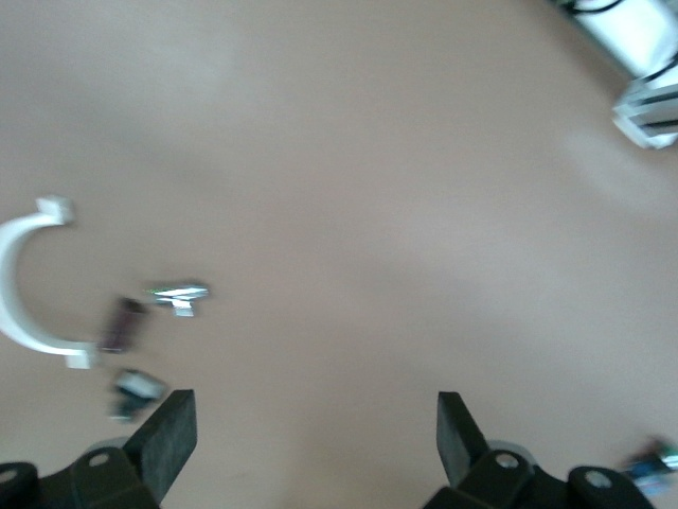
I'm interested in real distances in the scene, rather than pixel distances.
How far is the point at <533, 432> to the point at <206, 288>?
18.8 inches

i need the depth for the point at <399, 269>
19.7 inches

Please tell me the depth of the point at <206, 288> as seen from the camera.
19.1 inches

